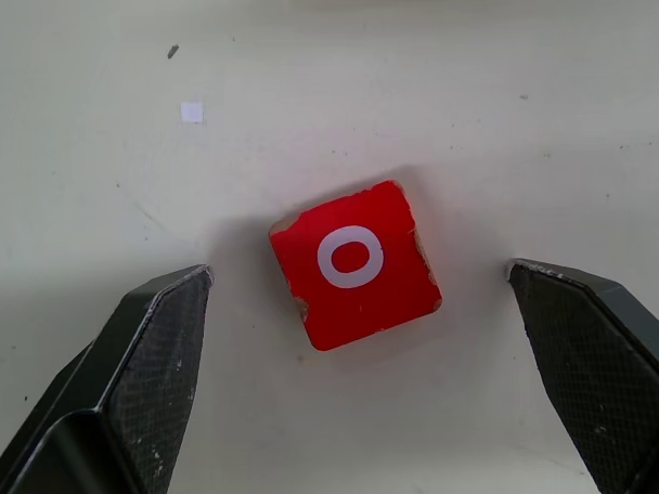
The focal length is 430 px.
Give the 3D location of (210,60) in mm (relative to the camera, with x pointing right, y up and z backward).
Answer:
(-28, 44, -99)

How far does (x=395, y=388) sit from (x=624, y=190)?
0.227 ft

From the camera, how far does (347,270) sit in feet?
0.31

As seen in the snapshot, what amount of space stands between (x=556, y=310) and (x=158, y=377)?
7.3 centimetres

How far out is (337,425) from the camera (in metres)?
0.10

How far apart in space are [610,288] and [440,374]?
4.1cm

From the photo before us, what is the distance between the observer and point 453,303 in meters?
0.10

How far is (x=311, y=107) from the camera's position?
0.10 meters

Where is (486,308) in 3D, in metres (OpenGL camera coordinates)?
(0.036, -0.014, -0.099)

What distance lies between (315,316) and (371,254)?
18 millimetres

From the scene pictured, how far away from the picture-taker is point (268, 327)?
101 millimetres

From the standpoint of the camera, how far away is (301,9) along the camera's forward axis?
96 millimetres

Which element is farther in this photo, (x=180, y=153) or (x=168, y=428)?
(x=180, y=153)

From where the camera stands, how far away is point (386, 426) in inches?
3.95

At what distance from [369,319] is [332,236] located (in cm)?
2.0

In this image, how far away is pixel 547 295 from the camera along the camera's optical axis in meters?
0.08

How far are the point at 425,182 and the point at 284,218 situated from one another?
3.3 centimetres

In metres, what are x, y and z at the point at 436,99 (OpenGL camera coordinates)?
(0.024, 0.034, -0.097)

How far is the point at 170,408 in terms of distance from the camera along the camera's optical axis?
0.240 feet

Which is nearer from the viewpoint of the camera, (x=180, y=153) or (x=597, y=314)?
(x=597, y=314)
